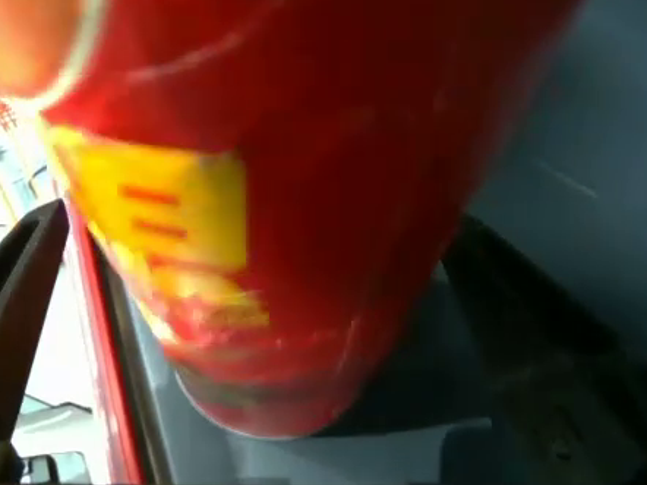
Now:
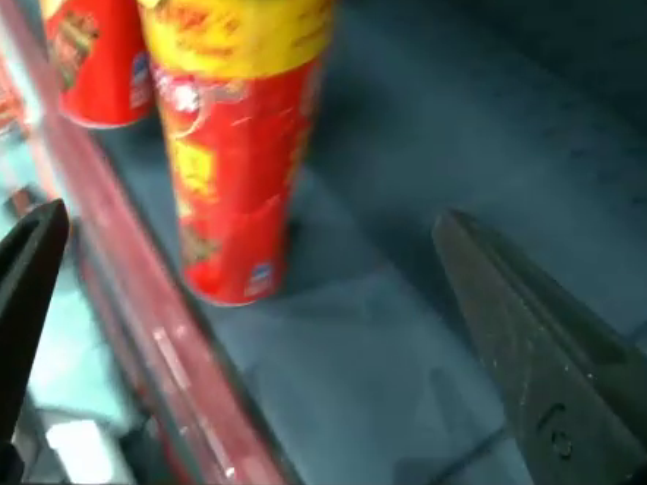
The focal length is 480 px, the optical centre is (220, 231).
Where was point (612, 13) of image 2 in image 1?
out of view
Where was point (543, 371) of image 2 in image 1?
on the gripper
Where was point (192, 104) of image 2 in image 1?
moved
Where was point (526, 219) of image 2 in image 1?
out of view
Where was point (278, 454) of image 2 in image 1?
out of view
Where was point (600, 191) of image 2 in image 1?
out of view
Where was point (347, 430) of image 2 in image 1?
out of view
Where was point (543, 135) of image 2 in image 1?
out of view
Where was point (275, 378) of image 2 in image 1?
out of view
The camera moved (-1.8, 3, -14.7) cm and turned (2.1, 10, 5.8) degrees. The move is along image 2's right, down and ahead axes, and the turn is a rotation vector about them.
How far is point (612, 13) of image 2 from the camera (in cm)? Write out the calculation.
In image 1: out of view, so can't triangulate
Depth ≈ 31.4 cm
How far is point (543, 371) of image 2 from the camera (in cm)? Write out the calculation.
In image 1: it moves with the camera, so can't triangulate
Depth ≈ 8.1 cm
